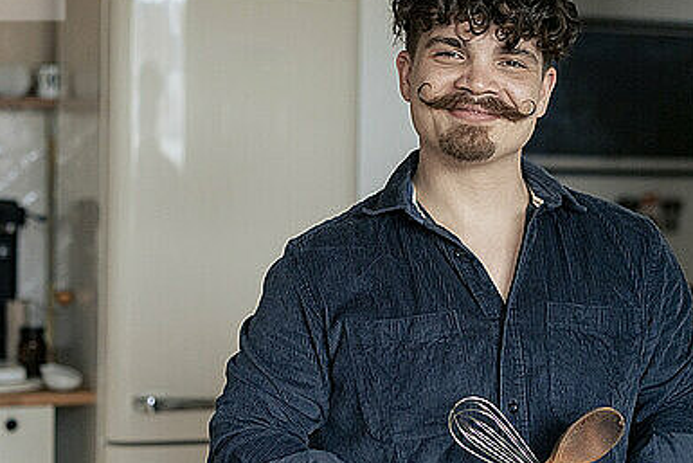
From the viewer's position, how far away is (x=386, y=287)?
1.80 metres

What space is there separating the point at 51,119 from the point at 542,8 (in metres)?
2.37

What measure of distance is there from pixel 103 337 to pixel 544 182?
59.6 inches

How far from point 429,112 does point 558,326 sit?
1.02 feet

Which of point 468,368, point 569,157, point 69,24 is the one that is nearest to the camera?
point 468,368

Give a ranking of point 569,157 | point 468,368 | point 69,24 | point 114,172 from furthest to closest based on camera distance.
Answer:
point 569,157, point 69,24, point 114,172, point 468,368

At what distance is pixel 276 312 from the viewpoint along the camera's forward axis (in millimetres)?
1794

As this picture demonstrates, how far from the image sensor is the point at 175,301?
312 cm

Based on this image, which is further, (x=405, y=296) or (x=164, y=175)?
(x=164, y=175)

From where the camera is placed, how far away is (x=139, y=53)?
3081 millimetres

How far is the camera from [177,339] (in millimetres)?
3133

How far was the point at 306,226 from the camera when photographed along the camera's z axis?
3207 millimetres

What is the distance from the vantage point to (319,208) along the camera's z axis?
3.22m

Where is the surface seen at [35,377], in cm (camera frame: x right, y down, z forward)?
(-77, 36, 355)

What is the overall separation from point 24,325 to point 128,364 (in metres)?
0.72

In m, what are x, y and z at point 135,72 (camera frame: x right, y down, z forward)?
(-0.45, -0.34, 3.08)

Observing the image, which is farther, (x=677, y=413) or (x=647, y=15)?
(x=647, y=15)

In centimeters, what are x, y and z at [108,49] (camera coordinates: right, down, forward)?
(-51, -39, 310)

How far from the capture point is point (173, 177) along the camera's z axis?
10.2 feet

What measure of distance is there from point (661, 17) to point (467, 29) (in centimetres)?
394

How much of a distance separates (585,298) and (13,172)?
242 centimetres

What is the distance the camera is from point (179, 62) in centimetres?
311

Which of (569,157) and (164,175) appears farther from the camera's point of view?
(569,157)
